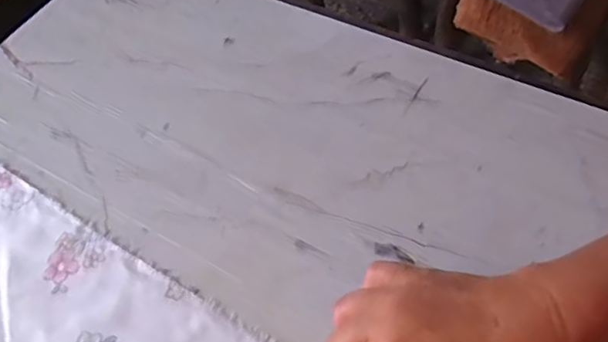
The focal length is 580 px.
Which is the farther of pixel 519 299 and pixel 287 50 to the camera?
pixel 287 50

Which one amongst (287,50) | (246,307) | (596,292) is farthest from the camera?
(287,50)

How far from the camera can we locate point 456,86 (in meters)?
0.453

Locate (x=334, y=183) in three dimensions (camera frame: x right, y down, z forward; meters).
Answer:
(0.023, 0.009, 0.426)

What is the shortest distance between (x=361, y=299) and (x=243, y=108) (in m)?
0.201

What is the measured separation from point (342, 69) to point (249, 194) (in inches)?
5.29

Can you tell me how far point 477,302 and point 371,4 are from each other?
1.123 m

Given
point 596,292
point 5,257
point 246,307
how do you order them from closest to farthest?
point 596,292 < point 246,307 < point 5,257

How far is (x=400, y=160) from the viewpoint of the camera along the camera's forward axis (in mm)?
430

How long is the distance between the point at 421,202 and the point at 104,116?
10.60 inches

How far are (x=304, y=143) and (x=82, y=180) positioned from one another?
17.0cm

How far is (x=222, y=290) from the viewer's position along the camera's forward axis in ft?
1.301

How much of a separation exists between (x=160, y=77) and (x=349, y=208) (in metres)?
0.208

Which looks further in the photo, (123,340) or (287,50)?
(287,50)

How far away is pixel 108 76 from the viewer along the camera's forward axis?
519mm

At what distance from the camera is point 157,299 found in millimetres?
400

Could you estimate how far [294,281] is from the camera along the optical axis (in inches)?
15.49

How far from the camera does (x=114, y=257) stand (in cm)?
42.1

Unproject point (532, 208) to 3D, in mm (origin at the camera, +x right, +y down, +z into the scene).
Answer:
(159, 26, 393)

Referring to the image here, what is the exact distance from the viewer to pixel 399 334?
291 mm

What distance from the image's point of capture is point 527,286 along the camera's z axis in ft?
0.960

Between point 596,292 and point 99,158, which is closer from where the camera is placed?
point 596,292

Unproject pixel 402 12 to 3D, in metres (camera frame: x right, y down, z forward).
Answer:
(0.182, -0.292, 1.048)
